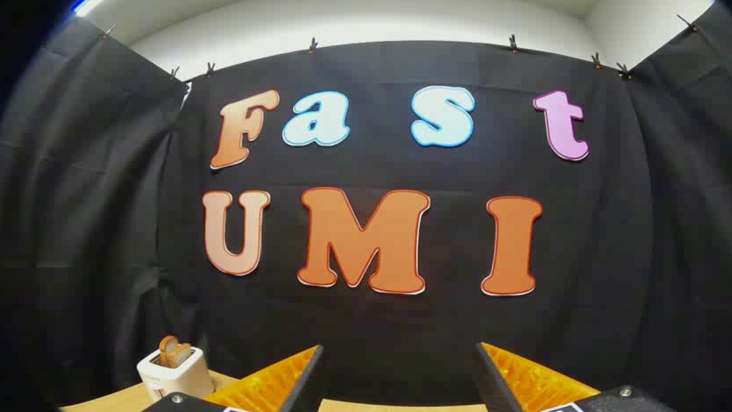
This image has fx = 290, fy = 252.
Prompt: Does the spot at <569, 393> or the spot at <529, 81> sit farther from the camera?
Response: spot at <529, 81>

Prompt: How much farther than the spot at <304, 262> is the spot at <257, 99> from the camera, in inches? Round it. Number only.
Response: 7

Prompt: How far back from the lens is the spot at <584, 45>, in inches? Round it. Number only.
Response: 32

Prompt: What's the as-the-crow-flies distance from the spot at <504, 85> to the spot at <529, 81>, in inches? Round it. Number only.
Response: 4

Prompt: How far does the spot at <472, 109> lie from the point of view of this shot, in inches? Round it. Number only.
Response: 32

